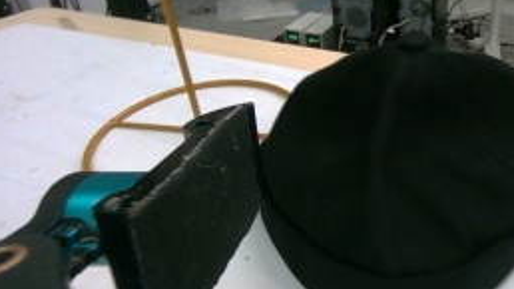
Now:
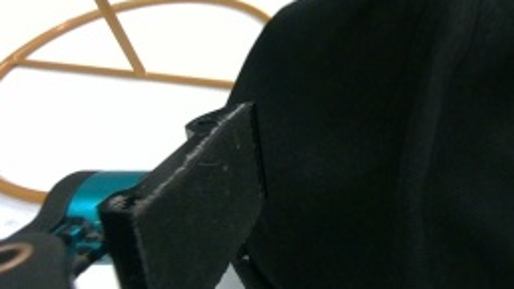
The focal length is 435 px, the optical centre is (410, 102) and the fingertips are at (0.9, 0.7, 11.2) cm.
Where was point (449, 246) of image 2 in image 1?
[401, 197]
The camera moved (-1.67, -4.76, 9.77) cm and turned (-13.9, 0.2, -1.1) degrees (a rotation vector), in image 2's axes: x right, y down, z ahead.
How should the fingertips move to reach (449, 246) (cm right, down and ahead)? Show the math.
In image 1: (401, 197)
Lens distortion: small
Corrected for the turn = (401, 197) rotated by (13.9, -0.2, 1.1) degrees = (399, 90)
Parallax in y = 90 - 246 = -156 px
Pixels from centre = 90 - 102 = -12 px
Depth = (focal length × move down - pixels from centre × move ahead) / parallax = (435 × (-4.76) - (-12) × 9.77) / (-156) = (-2070.6 - (-117.24)) / (-156) = -1953.36 / (-156) = 12.5 cm
Right of the camera = (x - centre x) × depth / focal length = (449 - 410) × 12.5 / 435 = 1.1 cm
Down from the camera = (y - centre y) × depth / focal length = (246 - 102) × 12.5 / 435 = 4.1 cm
Offset = (right, down, depth) - fingertips = (1.1, 4.1, 12.5) - (0.9, 0.7, 11.2) = (0.2, 3.4, 1.3) cm
Between the fingers? no
